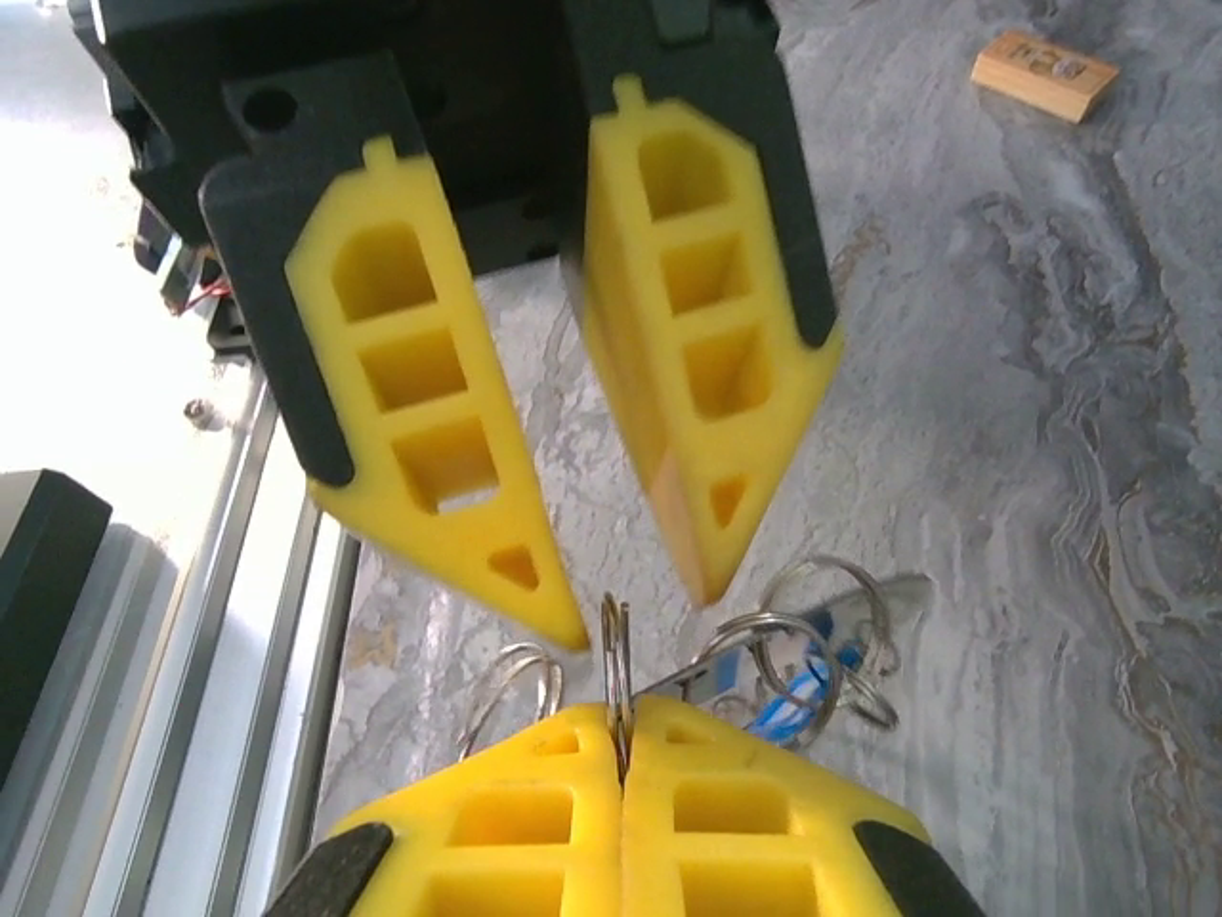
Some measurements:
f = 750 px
Query: How wide does the small wooden block measure?
(a) 19 mm (b) 33 mm
Result: (b) 33 mm
Query: Please tell me the depth of the small wooden block as seen from the camera.
(a) 698 mm (b) 361 mm
Result: (b) 361 mm
Query: wondering how long the small wooden block is
(a) 128 mm (b) 61 mm
Result: (b) 61 mm
